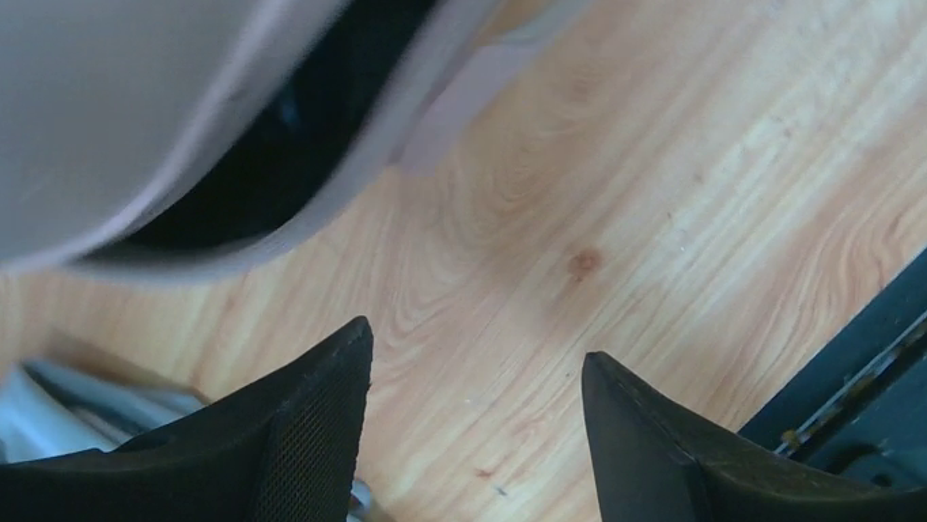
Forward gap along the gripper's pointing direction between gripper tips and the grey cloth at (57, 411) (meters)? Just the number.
0.048
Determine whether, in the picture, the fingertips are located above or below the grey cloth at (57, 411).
above
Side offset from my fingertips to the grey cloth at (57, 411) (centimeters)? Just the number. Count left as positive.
+20.6
